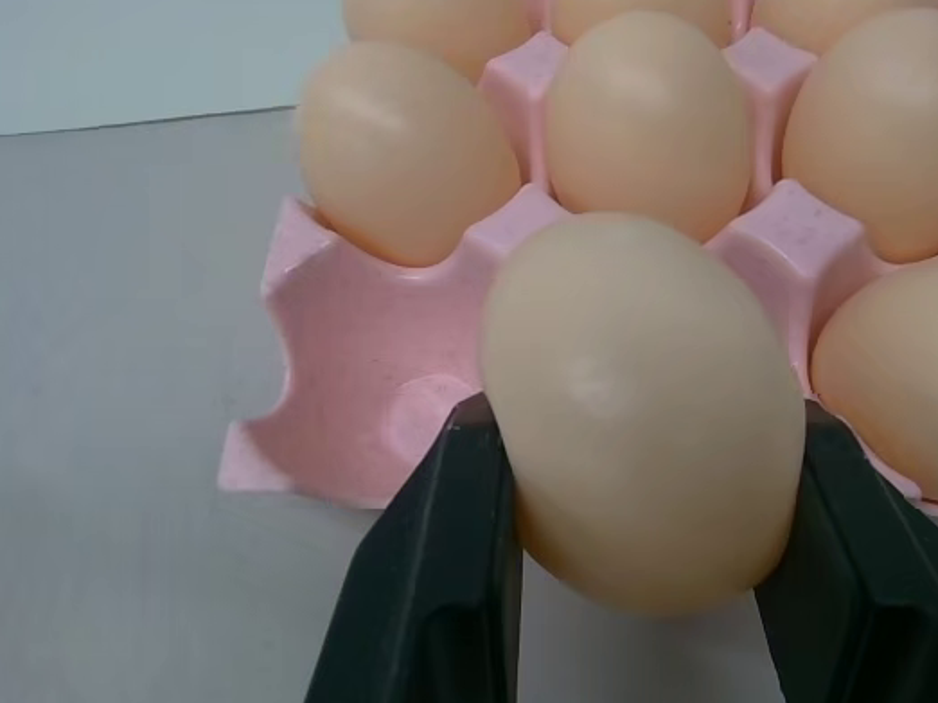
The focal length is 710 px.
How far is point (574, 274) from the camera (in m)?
0.076
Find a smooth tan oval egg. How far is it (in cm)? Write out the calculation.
Position in the image: (405, 150)
Endpoints: (324, 215), (467, 84)
Apparent size = sqrt((467 - 324)**2 + (215 - 84)**2) = 194 px
Real size ~ 3.6 cm
Distance = focal length * real size / apparent size = 710 * 3.6 / 194 = 13.2 cm
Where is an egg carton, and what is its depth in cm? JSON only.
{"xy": [381, 337], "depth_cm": 13.2}
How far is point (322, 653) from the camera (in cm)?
6.1
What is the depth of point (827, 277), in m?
0.122
